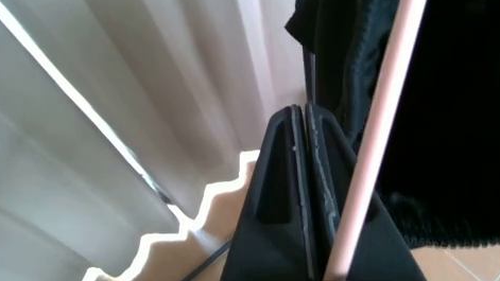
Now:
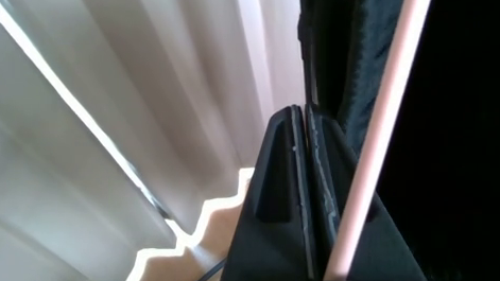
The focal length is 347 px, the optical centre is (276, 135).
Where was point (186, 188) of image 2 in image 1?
[187, 173]
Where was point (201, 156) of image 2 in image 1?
[201, 143]
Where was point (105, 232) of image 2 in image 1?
[109, 219]
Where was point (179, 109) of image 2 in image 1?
[179, 97]
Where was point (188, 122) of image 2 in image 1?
[188, 109]
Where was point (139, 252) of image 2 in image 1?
[143, 238]
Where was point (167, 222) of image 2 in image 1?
[169, 207]
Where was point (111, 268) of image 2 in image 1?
[116, 254]
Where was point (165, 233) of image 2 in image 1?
[167, 218]
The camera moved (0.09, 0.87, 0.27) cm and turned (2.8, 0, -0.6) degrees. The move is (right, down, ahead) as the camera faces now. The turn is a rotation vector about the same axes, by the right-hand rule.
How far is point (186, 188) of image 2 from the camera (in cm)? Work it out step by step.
In image 1: (187, 173)
Lens distortion: small
Without the rotation = (187, 173) rotated by (-2.8, 0, 0.6) degrees = (186, 189)
Disparity in y = 189 − 188 = 1 px, too small to triangulate
Depth ≈ 107.7 cm
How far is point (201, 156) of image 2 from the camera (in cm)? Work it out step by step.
In image 1: (201, 143)
Lens distortion: small
Without the rotation = (201, 143) rotated by (-2.8, 0, 0.6) degrees = (201, 159)
Disparity in y = 159 − 156 = 3 px, too small to triangulate
Depth ≈ 104.0 cm
